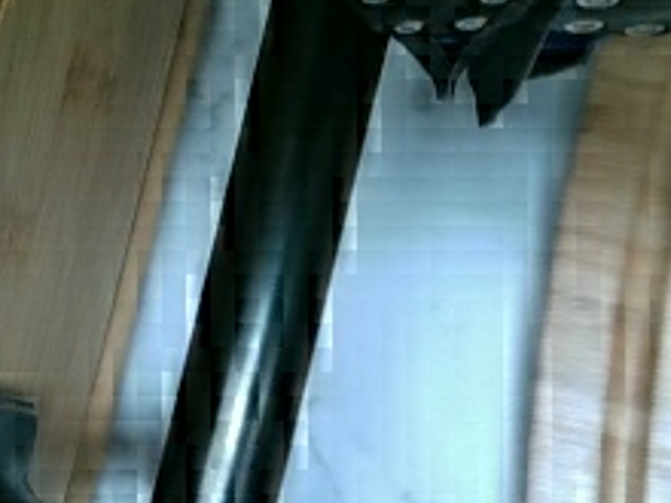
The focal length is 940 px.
1. Depth to the spot at pixel 141,416, please. I need it in cm. A rough figure will do. Return JSON.
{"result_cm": 22}
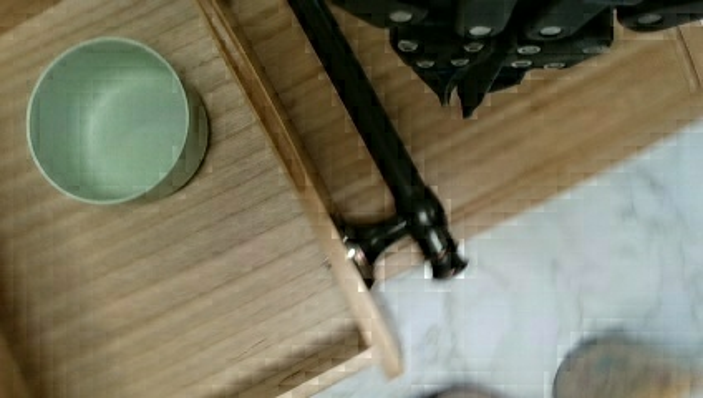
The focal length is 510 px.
2. Depth to the spot at pixel 344,179, please. I need it in cm. A rough figure will do. Return JSON.
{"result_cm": 39}
